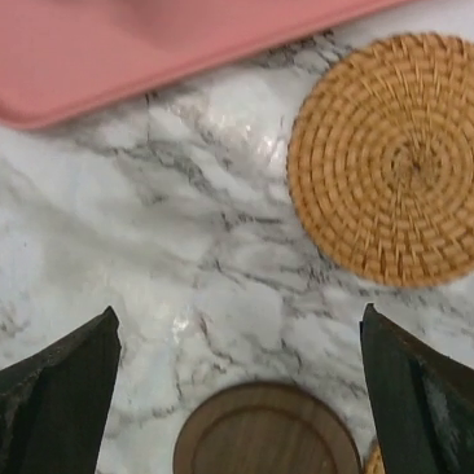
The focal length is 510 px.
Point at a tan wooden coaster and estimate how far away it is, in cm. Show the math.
Position in the image: (416, 148)
Edges: (360, 49), (471, 270)
Size in the image = √((471 − 360)² + (270 − 49)²) = 247 px
Real size ≈ 10.6 cm
Depth = focal length × real size ÷ size in the image = 510 × 10.6 ÷ 247 = 21.9 cm
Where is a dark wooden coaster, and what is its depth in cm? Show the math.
Position in the image: (266, 461)
Edges: (174, 471), (360, 471)
Size in the image = 360 − 174 = 186 px
Real size ≈ 8.9 cm
Depth = focal length × real size ÷ size in the image = 510 × 8.9 ÷ 186 = 24.4 cm
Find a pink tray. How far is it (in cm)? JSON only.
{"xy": [53, 40], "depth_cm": 23.3}
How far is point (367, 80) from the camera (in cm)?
21.5
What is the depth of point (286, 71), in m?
0.224
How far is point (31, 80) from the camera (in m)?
0.237
